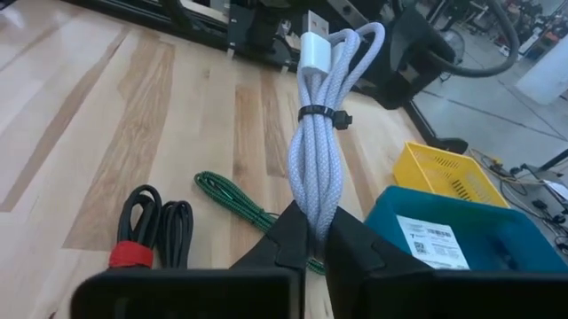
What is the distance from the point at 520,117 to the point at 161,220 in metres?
4.714

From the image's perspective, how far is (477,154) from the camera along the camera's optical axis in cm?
277.9

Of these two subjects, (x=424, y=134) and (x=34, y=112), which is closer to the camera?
(x=34, y=112)

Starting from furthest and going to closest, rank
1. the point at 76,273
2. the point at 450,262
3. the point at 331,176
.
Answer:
the point at 450,262 → the point at 76,273 → the point at 331,176

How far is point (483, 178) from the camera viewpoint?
45.4 cm

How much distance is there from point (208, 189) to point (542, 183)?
10.985 ft

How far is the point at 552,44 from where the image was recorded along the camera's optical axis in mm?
3592

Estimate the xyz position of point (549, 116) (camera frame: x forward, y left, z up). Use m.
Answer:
(3.609, -3.355, 0.573)

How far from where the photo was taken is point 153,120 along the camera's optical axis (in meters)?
0.352

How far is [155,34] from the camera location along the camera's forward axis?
1.611 ft

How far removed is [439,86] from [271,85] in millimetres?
3789

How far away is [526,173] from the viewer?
2.708 m

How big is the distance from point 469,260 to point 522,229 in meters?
0.089

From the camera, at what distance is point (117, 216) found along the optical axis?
25.6 centimetres

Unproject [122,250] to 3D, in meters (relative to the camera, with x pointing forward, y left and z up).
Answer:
(0.214, 0.122, -0.066)

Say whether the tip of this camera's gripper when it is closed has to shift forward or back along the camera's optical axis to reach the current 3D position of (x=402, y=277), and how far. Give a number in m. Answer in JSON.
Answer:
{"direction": "back", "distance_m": 0.064}

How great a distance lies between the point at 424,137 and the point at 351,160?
24.5cm

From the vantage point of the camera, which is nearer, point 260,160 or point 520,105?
point 260,160

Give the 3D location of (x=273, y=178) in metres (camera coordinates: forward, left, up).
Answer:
(0.362, 0.014, -0.021)

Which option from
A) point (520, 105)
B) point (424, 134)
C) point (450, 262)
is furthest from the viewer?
point (520, 105)

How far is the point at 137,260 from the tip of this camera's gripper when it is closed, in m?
0.171

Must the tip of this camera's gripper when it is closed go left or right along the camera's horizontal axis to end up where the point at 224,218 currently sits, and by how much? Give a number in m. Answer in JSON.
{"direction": "left", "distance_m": 0.072}

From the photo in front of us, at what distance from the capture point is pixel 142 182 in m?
0.289

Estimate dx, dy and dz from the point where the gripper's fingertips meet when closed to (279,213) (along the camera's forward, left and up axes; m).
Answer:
(0.219, 0.017, -0.041)

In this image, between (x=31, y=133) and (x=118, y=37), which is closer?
(x=31, y=133)

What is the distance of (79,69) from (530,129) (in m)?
4.606

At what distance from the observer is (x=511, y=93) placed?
4103 millimetres
